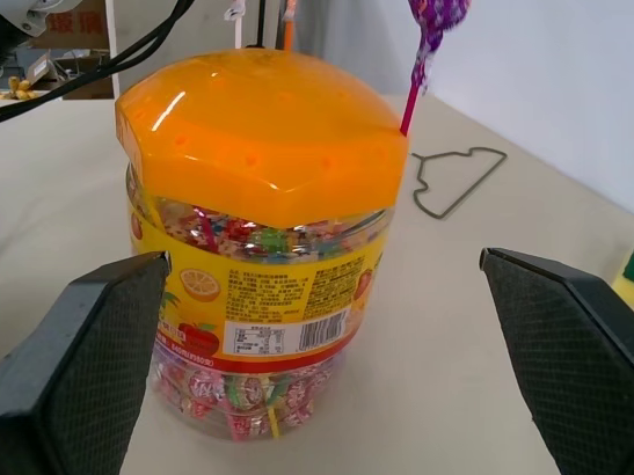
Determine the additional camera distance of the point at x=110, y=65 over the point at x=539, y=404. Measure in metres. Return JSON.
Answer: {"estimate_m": 0.258}
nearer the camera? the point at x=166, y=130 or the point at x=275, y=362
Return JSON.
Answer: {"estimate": "point at x=166, y=130"}
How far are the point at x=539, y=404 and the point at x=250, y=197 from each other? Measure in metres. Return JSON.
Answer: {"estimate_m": 0.126}
